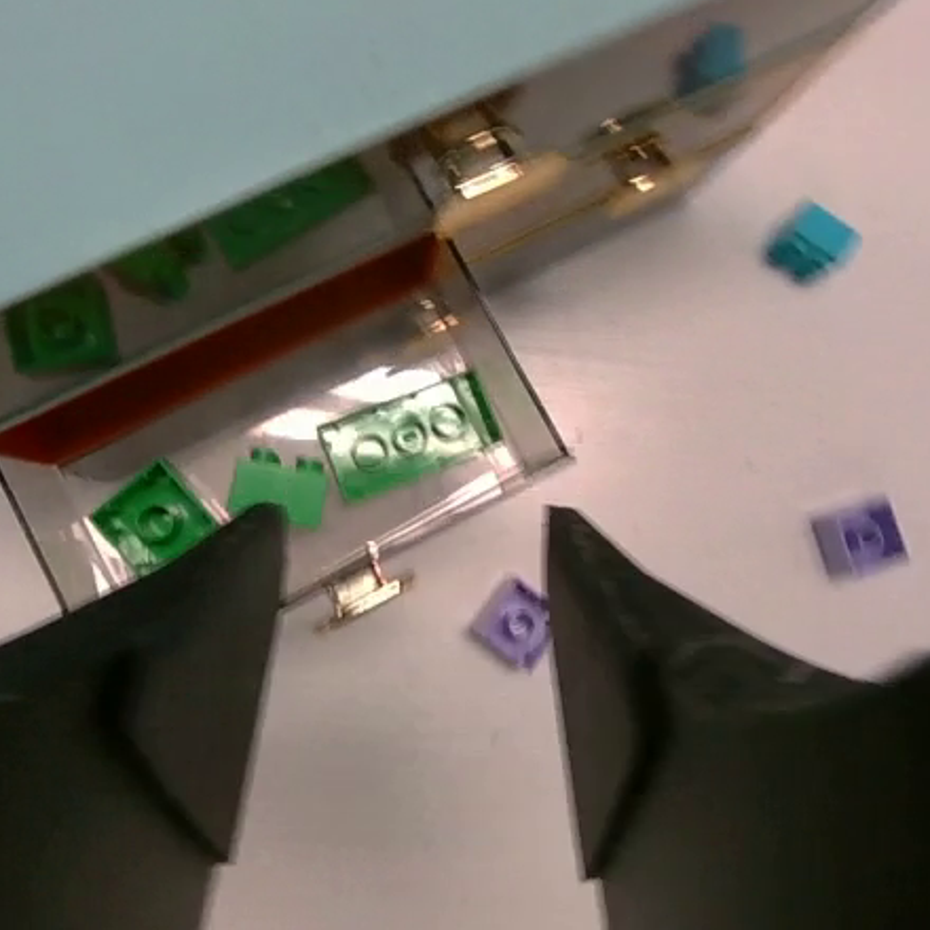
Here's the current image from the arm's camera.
From the camera's view, to catch the purple lego seen at column 859, row 537 before it topples sideways into the small green cube seen at column 153, row 518, put the support on its right or left side?
Left

If the purple lego seen at column 859, row 537 started tipping sideways toward the small green cube seen at column 153, row 518, which side of the purple lego seen at column 859, row 537, left or right as the camera sees it, would need a brace?
Left

